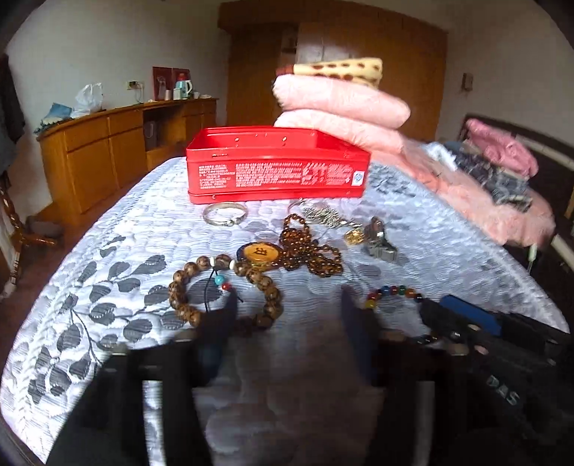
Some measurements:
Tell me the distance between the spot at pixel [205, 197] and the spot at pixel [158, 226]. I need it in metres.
0.070 m
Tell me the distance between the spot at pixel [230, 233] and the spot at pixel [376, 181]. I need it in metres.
0.306 m
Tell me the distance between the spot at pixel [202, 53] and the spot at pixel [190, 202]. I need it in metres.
3.626 m
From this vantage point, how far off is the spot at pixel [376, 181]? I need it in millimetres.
402 mm
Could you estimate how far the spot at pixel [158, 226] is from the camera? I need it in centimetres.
21.6 cm
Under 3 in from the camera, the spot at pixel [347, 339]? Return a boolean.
False
